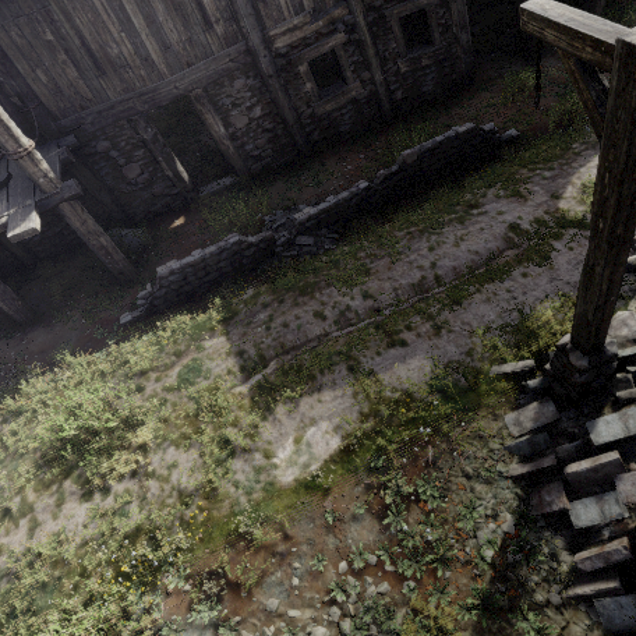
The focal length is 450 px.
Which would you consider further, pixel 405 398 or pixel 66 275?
pixel 66 275

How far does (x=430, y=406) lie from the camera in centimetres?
666

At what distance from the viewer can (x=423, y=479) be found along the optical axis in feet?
19.6

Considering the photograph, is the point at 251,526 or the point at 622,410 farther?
the point at 251,526

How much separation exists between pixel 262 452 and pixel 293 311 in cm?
285

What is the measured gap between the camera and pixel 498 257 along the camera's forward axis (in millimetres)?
8120

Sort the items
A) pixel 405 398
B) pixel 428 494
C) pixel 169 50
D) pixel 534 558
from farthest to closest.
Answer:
pixel 169 50 > pixel 405 398 > pixel 428 494 > pixel 534 558

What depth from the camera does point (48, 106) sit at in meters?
10.3

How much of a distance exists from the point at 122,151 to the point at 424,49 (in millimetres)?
7889

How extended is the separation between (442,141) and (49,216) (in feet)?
30.9

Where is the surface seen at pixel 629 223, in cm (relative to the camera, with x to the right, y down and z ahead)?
(276, -83, 374)

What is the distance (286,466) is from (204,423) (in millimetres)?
1744

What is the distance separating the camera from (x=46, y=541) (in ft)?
22.3

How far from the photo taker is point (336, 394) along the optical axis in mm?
7200

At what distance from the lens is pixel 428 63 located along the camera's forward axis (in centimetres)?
1185

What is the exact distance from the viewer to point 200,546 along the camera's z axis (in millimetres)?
6305

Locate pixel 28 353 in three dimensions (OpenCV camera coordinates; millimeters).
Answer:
(-6020, 799, 10068)

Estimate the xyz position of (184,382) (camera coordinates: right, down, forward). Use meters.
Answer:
(-2.35, 1.20, 8.25)

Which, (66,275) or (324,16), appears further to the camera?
(66,275)

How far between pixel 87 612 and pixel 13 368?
5896 millimetres

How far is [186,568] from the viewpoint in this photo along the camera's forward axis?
6.16m

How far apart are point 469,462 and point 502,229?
4799 mm

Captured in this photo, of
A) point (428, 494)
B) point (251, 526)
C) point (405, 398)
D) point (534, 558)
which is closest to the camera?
point (534, 558)
